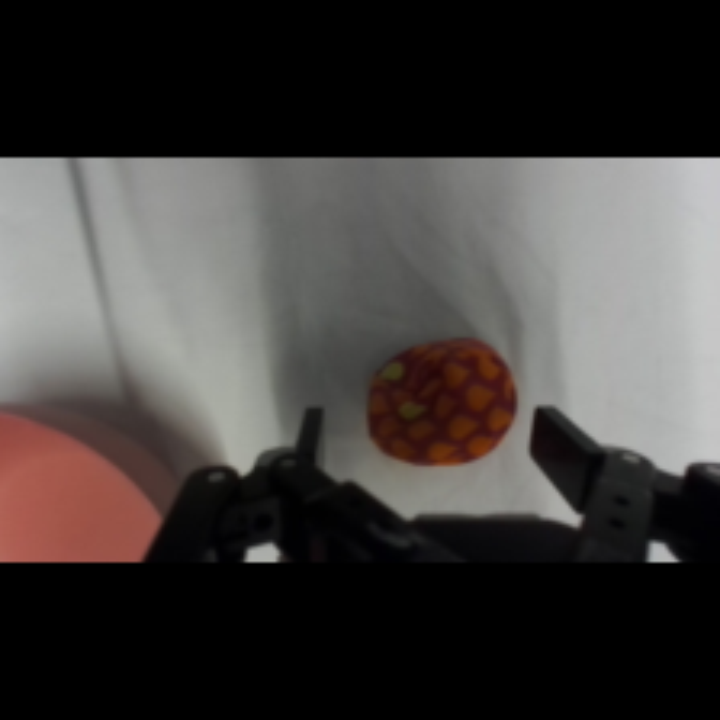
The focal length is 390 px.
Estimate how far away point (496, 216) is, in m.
0.198
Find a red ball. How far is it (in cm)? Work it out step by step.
Pixel: (441, 400)
Opposite edges: (368, 401), (515, 401)
Size in the image = 515 - 368 = 147 px
Real size ≈ 6.4 cm
Depth = focal length · real size / size in the image = 390 · 6.4 / 147 = 17.0 cm
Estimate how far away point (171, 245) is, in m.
0.195
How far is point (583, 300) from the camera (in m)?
0.204
